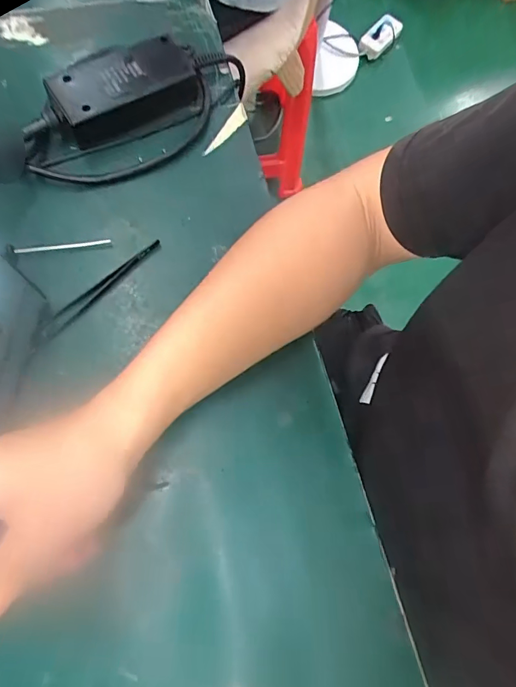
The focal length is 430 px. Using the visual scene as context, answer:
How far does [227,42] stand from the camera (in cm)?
73.6

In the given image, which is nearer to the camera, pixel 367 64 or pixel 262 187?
pixel 262 187

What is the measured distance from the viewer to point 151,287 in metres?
0.350

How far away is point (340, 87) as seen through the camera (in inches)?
52.13

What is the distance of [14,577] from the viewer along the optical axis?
0.659 ft

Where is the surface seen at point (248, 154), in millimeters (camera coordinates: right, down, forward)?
(-9, -170, 390)

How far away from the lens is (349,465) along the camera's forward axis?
12.72 inches

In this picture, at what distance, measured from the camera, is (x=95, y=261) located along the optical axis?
1.142ft

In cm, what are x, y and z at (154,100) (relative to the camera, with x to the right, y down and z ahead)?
(-8.6, -20.2, 36.0)

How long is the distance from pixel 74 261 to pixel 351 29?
140.5cm

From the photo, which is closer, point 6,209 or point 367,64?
point 6,209

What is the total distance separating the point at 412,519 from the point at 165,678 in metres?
0.222

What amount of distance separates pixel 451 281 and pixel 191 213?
214 millimetres

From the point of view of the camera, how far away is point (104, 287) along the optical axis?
1.111 feet

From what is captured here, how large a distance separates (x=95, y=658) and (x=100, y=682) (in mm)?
14

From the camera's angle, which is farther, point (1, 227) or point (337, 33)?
point (337, 33)

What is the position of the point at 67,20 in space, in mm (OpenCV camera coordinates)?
(-198, -336, 452)

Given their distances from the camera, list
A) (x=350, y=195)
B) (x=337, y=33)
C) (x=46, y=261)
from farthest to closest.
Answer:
(x=337, y=33) → (x=46, y=261) → (x=350, y=195)

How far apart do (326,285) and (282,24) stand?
2.117ft

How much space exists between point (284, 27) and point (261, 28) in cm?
4.0

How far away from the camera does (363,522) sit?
315 millimetres

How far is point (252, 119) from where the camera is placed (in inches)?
50.34

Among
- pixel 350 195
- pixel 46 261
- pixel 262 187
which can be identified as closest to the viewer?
pixel 350 195
